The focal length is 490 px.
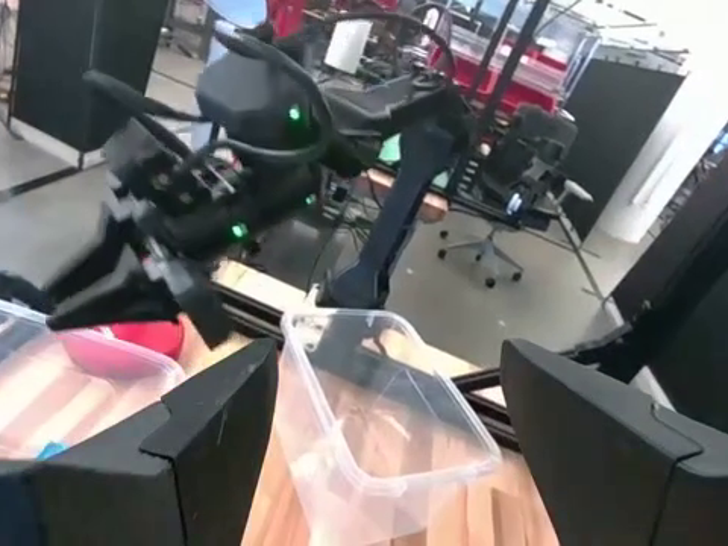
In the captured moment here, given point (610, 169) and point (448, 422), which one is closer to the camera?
point (448, 422)

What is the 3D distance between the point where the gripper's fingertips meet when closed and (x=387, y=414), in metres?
0.610

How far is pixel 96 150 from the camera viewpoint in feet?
10.021

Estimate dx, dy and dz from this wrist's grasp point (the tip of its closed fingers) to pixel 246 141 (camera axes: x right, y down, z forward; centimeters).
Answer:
(-8.2, -10.3, 20.1)

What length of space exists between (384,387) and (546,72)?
13.223 ft

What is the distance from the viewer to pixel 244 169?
0.334m

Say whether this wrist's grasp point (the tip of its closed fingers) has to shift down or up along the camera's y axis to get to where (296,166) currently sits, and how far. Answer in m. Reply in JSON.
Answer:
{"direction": "up", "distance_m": 0.094}

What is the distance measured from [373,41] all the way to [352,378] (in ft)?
7.116

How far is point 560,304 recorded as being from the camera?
3771mm

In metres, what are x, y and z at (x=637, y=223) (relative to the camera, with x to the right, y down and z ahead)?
(2.563, -0.461, 4.641)

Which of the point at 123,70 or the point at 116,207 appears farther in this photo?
the point at 123,70

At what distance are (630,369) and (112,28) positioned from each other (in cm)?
307.3

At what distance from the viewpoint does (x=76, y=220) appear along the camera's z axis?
2434mm

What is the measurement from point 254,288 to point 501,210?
132.8 centimetres

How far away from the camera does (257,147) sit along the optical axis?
0.315 meters

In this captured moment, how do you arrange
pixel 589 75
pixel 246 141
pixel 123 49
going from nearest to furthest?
1. pixel 246 141
2. pixel 123 49
3. pixel 589 75

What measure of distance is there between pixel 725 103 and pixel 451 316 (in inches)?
124.97

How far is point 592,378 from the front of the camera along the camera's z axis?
0.085 metres

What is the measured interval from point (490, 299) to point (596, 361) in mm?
2779

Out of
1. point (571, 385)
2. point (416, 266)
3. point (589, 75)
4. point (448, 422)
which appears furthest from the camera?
point (589, 75)

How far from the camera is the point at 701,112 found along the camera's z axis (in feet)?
13.711

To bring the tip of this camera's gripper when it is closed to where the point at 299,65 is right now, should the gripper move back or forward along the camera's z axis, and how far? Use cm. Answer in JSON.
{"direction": "forward", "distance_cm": 19.9}

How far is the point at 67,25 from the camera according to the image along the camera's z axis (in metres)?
2.639

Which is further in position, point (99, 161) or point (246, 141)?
point (99, 161)

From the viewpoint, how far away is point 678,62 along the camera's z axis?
4.167 m

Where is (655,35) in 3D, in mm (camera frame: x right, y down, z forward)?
(2462, -2004, 4180)

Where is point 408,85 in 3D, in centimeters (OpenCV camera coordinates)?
(4.5, -18.9, 49.9)
